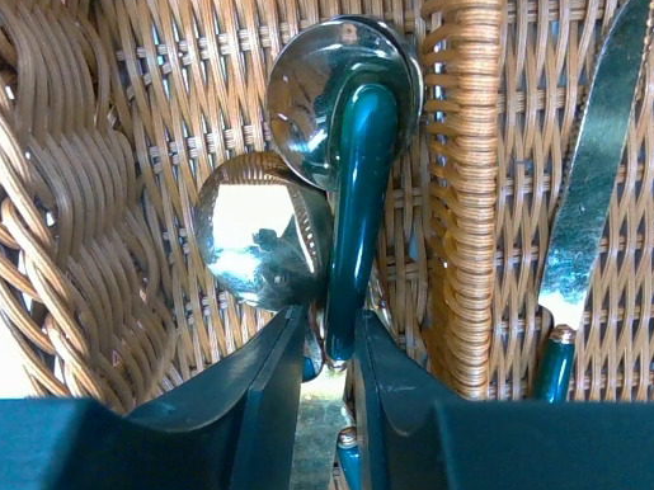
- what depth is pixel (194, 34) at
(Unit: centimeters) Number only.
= 14
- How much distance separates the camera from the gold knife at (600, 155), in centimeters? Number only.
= 15
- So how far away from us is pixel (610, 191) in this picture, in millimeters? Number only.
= 152
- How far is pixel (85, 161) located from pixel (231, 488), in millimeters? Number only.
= 93
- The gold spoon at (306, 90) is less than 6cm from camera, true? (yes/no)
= no
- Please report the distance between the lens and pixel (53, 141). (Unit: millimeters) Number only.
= 115
